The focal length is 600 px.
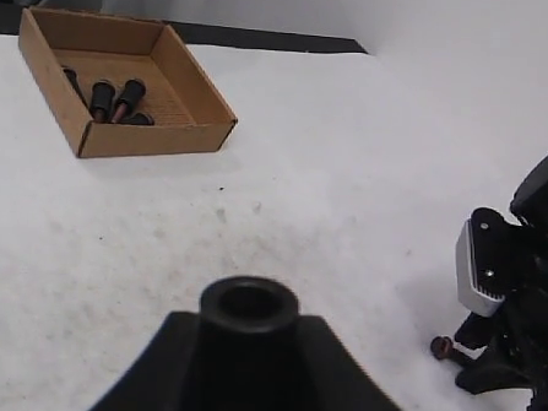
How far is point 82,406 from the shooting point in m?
0.337

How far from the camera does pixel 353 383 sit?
0.300ft

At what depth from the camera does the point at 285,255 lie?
51.8 centimetres

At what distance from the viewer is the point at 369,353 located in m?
0.482

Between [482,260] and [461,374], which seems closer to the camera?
[482,260]

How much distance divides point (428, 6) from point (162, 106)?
19.30 inches

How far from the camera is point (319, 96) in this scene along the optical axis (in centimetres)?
77.9

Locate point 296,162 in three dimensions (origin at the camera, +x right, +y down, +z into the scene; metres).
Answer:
(0.023, -0.045, 0.635)

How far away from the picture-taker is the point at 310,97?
0.764 m

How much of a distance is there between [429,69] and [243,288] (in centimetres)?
85.5

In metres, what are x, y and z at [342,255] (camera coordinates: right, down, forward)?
(0.062, 0.046, 0.557)

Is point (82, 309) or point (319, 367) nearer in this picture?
point (319, 367)

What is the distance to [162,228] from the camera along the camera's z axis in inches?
18.43

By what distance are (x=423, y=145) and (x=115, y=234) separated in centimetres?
50.1

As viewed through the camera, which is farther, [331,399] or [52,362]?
[52,362]

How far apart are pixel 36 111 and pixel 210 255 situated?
7.53 inches

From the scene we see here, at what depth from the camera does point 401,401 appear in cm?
46.2
